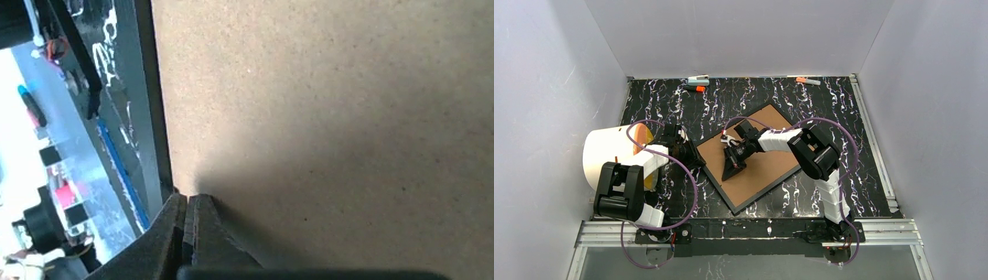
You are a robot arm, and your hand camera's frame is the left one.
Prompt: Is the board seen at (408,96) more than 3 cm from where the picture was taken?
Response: yes

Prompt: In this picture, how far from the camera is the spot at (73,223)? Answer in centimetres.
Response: 74.6

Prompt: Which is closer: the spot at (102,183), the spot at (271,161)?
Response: spot at (271,161)

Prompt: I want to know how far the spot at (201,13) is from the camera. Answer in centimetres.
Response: 11.1

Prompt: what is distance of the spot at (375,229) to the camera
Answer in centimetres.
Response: 8.4

